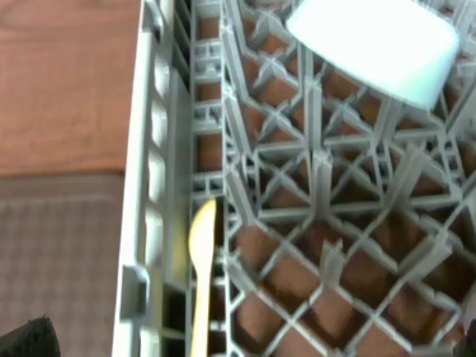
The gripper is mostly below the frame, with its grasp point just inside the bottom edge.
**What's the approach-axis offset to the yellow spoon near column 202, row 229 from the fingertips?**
17.9 cm

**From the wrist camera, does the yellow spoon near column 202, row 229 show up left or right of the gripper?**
Left

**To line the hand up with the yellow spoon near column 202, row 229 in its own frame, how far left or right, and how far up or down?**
3.6 cm to the left, 6.3 cm down

